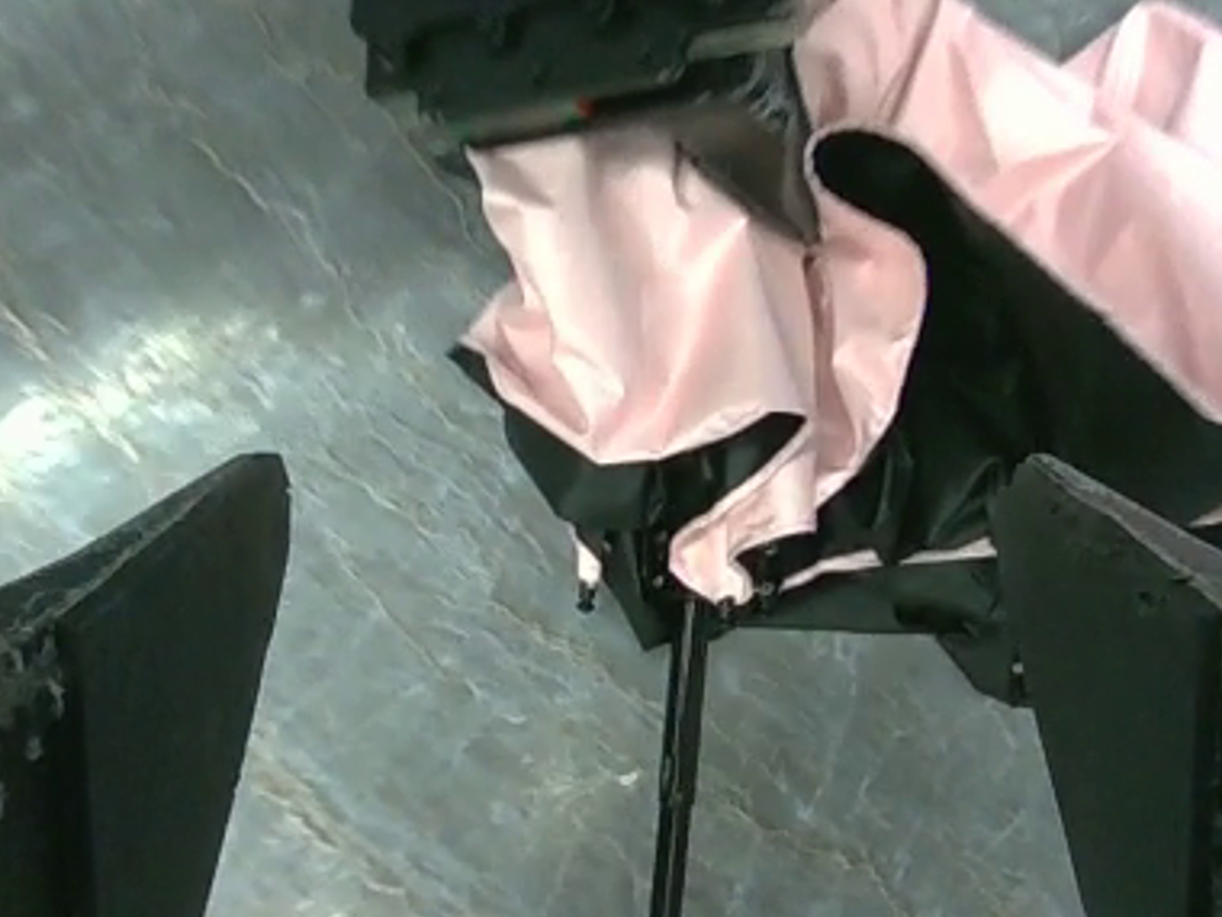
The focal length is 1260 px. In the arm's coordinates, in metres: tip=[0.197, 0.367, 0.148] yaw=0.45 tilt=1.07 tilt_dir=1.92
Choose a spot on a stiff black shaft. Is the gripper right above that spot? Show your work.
Stiff black shaft: at (670, 854)
Going straight down, the gripper lands at: (559, 515)
Gap right in the image ≈ 0.030 m
Gap up in the image ≈ -0.073 m
Image right, in the arm's axes = (cos(yaw), sin(yaw)) = (cos(0.45), sin(0.45)) = (0.900, 0.435)
Image up, in the arm's axes = (-sin(yaw), cos(yaw)) = (-0.435, 0.900)
Move = gap right × image right + gap up × image up = 0.030 × (0.900, 0.435) + (-0.073) × (-0.435, 0.900) = (0.059, -0.053) m
Target = tip + move = (0.197, 0.367) + (0.059, -0.053) = (0.256, 0.314) m
Distance to move = √(0.059² + (-0.053)²) = 0.079 m
Lined up (within 0.02 m)? 0.079 ≥ 0.02, so no
